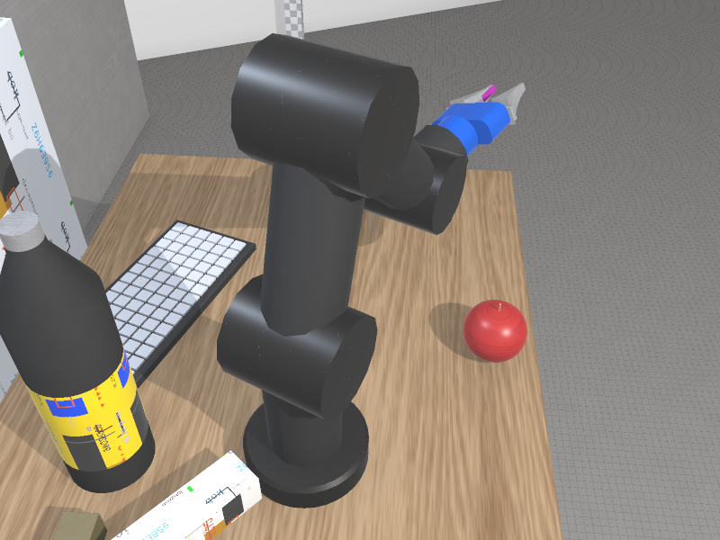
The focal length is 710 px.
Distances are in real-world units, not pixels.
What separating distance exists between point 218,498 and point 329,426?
0.125 metres

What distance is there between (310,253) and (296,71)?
0.446 feet

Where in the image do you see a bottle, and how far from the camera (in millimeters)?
(72, 358), 580 millimeters

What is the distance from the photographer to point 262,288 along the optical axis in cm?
58.8

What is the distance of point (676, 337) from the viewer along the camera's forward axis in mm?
1739

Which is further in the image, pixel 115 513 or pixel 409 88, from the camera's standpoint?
pixel 115 513

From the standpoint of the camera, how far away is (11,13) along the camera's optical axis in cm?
159.8

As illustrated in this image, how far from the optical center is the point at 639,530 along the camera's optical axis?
136.6 cm

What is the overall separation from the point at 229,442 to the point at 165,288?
0.245 meters

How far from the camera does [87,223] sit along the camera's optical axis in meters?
2.054

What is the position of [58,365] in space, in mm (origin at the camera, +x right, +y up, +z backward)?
(-246, -78, -579)

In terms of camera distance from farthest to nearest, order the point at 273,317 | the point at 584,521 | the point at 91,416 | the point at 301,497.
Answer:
the point at 584,521 > the point at 301,497 > the point at 91,416 > the point at 273,317

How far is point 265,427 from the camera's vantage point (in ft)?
2.386

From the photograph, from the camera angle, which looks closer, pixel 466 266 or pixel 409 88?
pixel 409 88

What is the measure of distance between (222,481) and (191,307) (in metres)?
0.271

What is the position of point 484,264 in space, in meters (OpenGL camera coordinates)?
(0.171, 0.008, -0.968)

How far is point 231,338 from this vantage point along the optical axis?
599mm

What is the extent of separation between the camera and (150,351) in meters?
0.826
